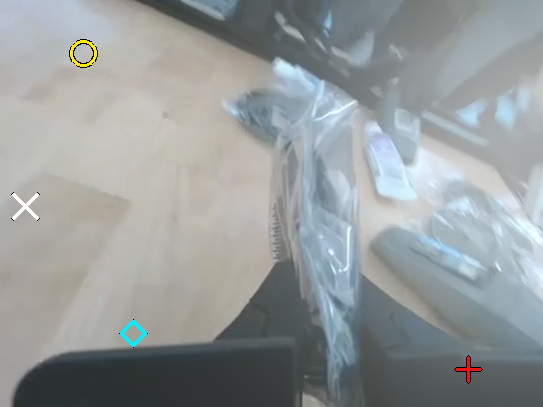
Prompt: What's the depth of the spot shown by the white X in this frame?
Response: Roughly 169 millimetres

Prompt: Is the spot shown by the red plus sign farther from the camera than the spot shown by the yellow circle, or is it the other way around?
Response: The spot shown by the yellow circle

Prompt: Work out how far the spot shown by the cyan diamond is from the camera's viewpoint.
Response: Roughly 147 millimetres

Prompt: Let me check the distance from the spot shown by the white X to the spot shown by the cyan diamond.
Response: Roughly 79 millimetres

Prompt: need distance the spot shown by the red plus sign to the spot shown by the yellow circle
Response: Roughly 320 millimetres

